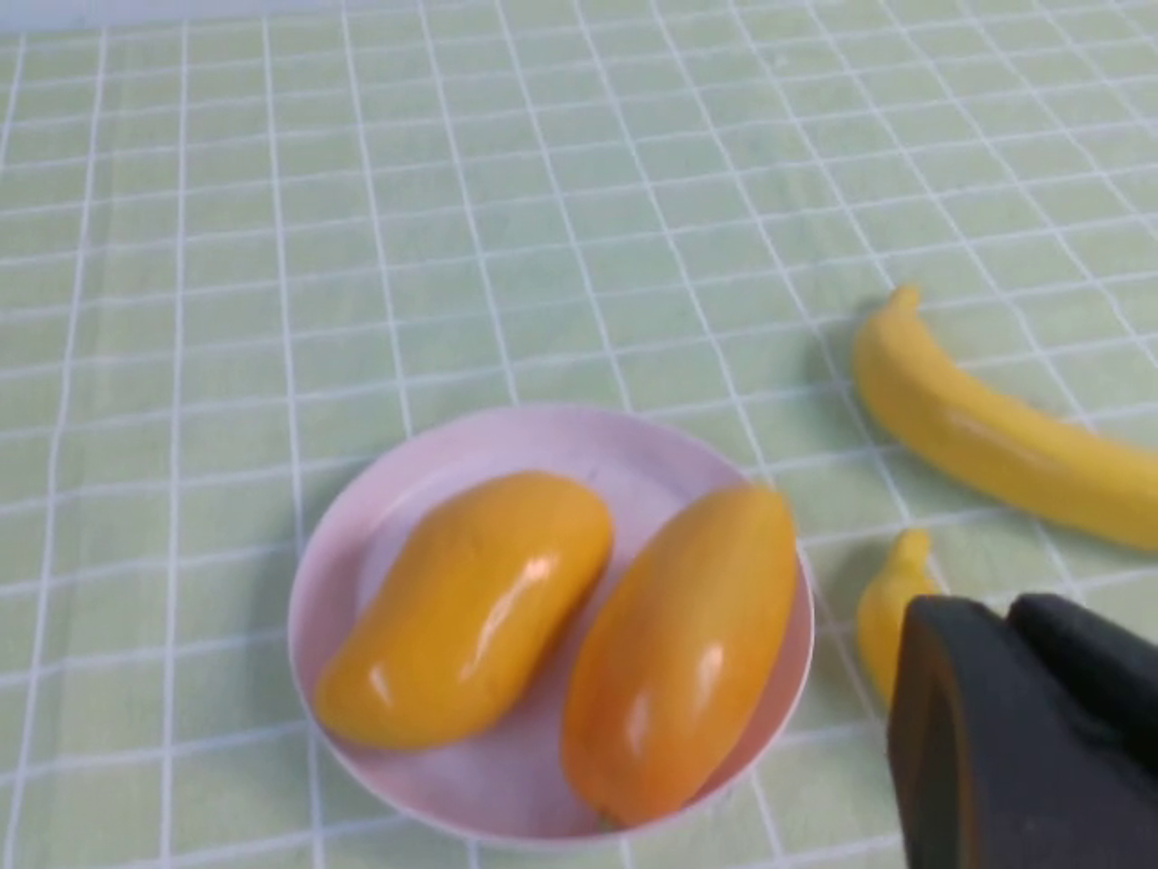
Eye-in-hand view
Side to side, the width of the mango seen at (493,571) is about 5.6 cm.
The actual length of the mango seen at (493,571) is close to 10.5 cm.
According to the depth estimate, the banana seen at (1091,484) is 40.2 cm from the camera.
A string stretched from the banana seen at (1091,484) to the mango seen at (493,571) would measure 22.4 cm.
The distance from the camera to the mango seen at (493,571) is 34.4 cm.
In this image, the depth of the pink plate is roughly 35.4 cm.
